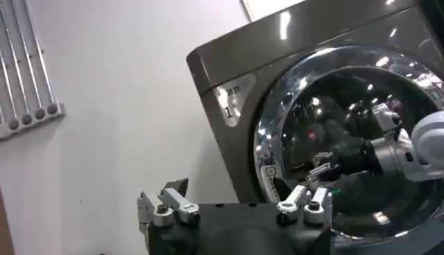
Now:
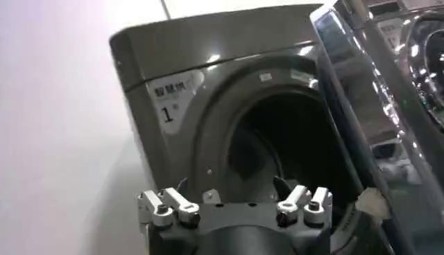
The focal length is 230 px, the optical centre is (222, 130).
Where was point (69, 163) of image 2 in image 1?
[172, 138]
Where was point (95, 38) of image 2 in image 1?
[181, 33]
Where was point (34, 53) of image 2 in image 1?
[142, 55]
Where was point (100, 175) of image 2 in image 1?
[194, 147]
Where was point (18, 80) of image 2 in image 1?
[135, 78]
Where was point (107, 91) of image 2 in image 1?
hidden
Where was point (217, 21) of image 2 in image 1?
[267, 25]
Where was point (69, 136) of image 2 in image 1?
[171, 118]
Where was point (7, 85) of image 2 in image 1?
[130, 83]
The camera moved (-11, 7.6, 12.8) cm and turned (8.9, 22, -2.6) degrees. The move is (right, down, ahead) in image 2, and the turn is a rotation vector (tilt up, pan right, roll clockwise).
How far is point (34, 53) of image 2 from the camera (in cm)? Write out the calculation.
Same point in image 1: (142, 55)
Lens distortion: small
With the camera's turn undone = (142, 55) rotated by (-8.9, -22, 2.6) degrees = (32, 74)
Shift in y = 74 - 53 = 21 px
Pixels from centre = 74 - 130 = -56 px
Depth = (focal length × move down - pixels from centre × move ahead) / shift = (230 × 7.6 - (-56) × 12.8) / 21 = (1748 - (-716.8)) / 21 = 2464.8 / 21 = 117.4 cm
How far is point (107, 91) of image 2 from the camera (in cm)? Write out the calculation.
Same point in image 1: hidden, so can't triangulate
Depth by eye ≈ 122.5 cm
